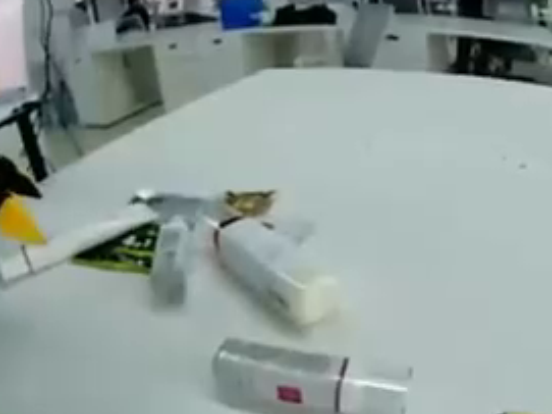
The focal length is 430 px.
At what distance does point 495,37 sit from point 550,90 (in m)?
1.525

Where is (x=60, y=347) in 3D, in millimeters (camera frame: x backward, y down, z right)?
(-312, 115, -178)

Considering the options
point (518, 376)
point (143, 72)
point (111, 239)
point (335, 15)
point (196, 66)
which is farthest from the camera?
point (143, 72)

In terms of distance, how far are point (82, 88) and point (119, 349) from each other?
3853 millimetres

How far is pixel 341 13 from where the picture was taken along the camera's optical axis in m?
2.616

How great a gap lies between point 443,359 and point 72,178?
2.019 feet

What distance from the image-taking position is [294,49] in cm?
292.4

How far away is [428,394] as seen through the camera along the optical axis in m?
0.244

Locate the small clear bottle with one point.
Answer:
(310, 382)

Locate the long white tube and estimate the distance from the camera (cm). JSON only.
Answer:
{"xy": [70, 243], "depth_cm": 43.2}

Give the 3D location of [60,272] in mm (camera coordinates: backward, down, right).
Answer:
(-414, 67, -229)

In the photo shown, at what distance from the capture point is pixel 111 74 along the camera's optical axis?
3.616 m

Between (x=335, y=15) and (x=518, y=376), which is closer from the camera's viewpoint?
(x=518, y=376)

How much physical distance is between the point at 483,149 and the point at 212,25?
121.65 inches

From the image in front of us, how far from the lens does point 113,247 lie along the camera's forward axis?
0.441 metres

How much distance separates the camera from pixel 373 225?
0.430 m

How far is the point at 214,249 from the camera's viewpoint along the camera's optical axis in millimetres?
422

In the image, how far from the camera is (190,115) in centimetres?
88.9

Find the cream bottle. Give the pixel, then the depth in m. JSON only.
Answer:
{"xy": [276, 274], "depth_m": 0.319}
